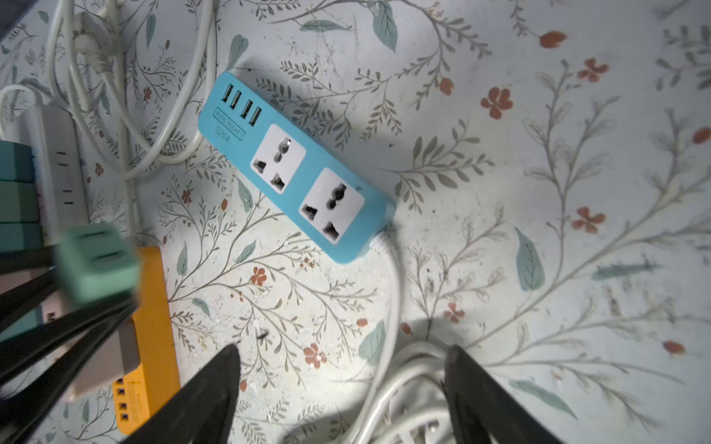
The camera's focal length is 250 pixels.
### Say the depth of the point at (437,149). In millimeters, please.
The depth is 164 millimeters.

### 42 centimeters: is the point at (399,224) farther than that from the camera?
no

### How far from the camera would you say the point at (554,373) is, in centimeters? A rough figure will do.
Maybe 14 centimeters.

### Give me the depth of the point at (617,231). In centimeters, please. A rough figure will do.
About 13 centimeters from the camera.

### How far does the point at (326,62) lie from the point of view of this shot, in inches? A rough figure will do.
Its depth is about 7 inches.

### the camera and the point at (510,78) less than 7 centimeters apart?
no

